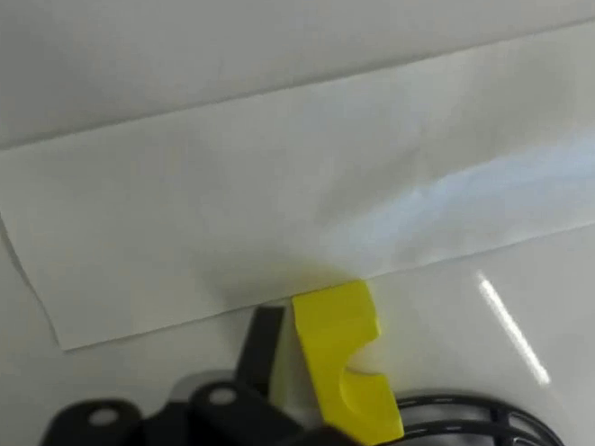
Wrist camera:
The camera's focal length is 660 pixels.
The scene depth at the folded napkin located at x=315, y=182 is 10 in.
The point at x=139, y=270 lies at roughly 10 in from the camera.
Of the point at x=128, y=112 and the point at x=187, y=414, the more remote from the camera is the point at x=128, y=112.
By my estimate, the point at x=423, y=20 is 9 in from the camera.
From where the picture was taken, the point at x=577, y=307 is about 11 in away.
